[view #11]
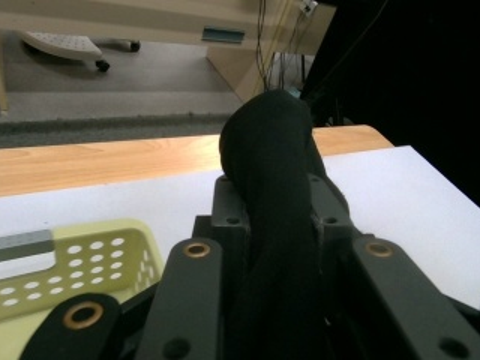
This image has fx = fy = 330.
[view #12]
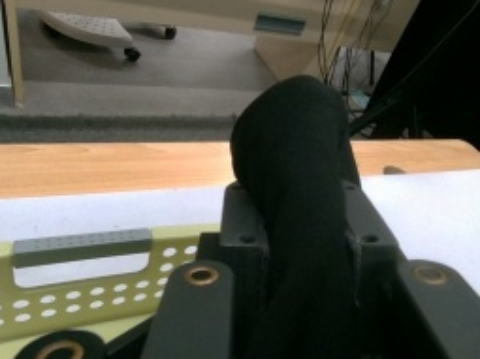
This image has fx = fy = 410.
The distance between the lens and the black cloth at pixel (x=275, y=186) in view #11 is 9 centimetres.
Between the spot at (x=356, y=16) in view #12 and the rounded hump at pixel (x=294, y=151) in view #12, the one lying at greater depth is the spot at (x=356, y=16) in view #12.
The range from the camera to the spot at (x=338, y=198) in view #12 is 9 centimetres.
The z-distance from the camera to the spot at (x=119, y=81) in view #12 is 162 centimetres.
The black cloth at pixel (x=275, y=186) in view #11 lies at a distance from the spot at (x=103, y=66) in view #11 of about 177 centimetres.
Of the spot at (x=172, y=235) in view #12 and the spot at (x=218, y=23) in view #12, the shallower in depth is the spot at (x=172, y=235) in view #12.
